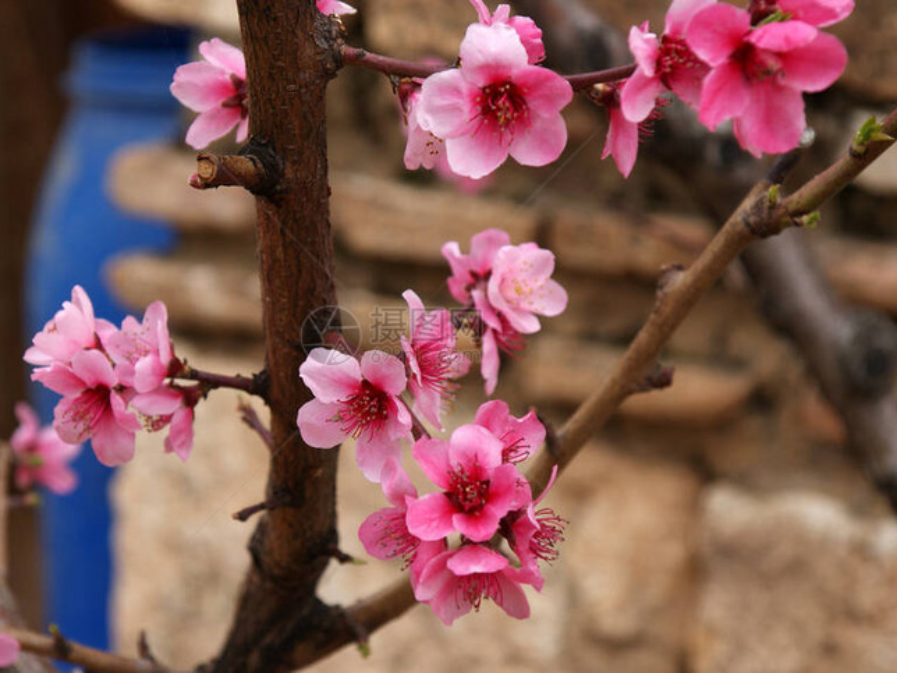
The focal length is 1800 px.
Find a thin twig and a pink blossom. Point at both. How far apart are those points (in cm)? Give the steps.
Thin twig: at (432, 68), depth ≈ 46.6 cm
Pink blossom: at (495, 105), depth ≈ 46.5 cm
Gap across the image ≈ 1.9 cm
Depth gap = 46.6 - 46.5 = 0.1 cm
Total distance = sqrt(gap across the image^2 + depth gap^2) = sqrt(1.9^2 + 0.1^2) = 1.9 cm
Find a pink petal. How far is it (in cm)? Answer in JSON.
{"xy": [782, 35], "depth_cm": 42.9}
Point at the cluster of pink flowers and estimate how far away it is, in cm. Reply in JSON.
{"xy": [470, 446], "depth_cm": 46.1}
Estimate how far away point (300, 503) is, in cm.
52.5
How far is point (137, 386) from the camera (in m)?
0.485
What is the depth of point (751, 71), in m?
0.441
